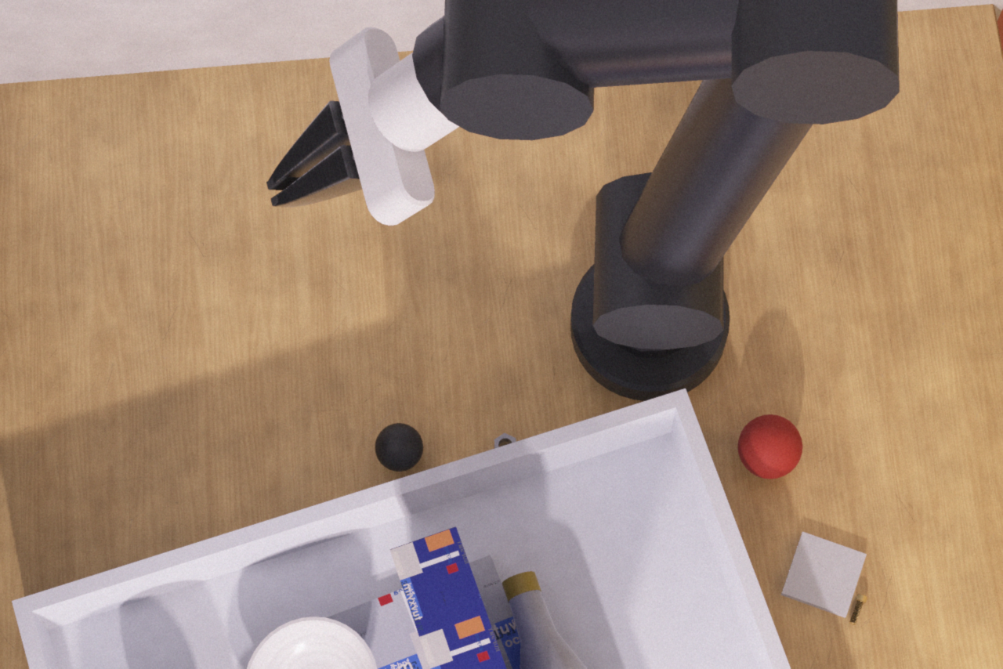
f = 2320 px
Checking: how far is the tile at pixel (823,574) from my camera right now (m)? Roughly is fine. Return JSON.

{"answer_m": 2.0}

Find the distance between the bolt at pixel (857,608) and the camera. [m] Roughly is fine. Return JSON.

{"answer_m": 2.0}

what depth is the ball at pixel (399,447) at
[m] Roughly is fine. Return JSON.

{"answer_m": 2.0}

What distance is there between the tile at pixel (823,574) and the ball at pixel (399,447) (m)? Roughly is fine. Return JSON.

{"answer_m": 0.4}

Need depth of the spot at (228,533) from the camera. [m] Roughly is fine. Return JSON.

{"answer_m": 2.0}

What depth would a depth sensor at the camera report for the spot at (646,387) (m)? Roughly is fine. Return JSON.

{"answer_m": 2.1}

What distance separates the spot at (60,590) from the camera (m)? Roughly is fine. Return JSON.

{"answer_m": 1.9}

